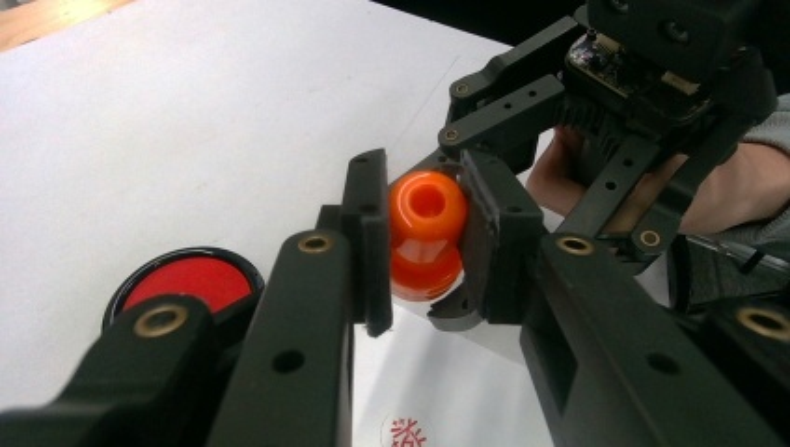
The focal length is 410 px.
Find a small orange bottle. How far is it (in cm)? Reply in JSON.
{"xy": [425, 196], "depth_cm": 10.0}
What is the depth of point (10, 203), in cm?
21.8
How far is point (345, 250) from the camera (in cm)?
7.4
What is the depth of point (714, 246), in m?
1.359
